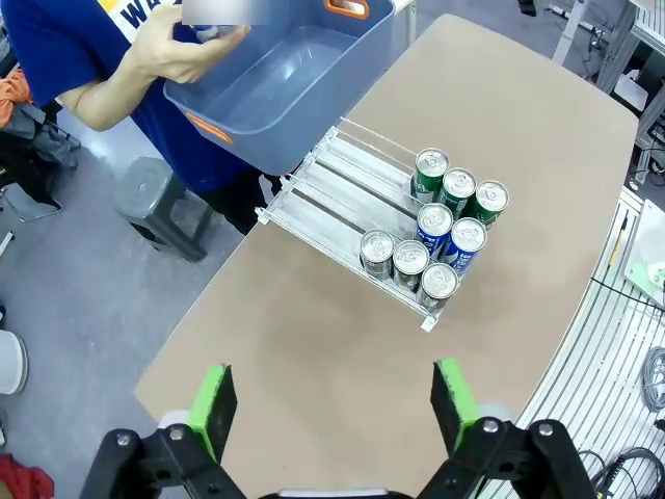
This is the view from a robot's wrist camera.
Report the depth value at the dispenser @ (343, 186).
0.70 m
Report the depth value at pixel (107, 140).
2.02 m
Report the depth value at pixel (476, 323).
0.60 m
